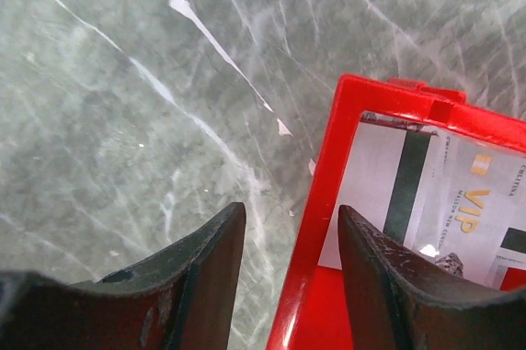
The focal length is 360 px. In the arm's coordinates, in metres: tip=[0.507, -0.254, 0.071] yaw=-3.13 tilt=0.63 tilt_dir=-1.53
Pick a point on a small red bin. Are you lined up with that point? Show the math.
Small red bin: at (309, 343)
Where the gripper would land if lowered vertically: (299, 172)
Gap right in the picture ≈ 0.005 m
Gap up in the picture ≈ -0.056 m
Picture right, in the arm's axes = (cos(yaw), sin(yaw)) = (cos(-3.13), sin(-3.13)) = (-1.000, -0.012)
Picture up, in the arm's axes = (-sin(yaw), cos(yaw)) = (0.012, -1.000)
Move = gap right × picture right + gap up × picture up = 0.005 × (-1.000, -0.012) + (-0.056) × (0.012, -1.000) = (-0.006, 0.056) m
New position = tip + move = (0.507, -0.254) + (-0.006, 0.056) = (0.501, -0.198) m
Length of the move = √((-0.006)² + 0.056²) = 0.056 m
Lined up (within 0.02 m)? 0.056 ≥ 0.02, so no
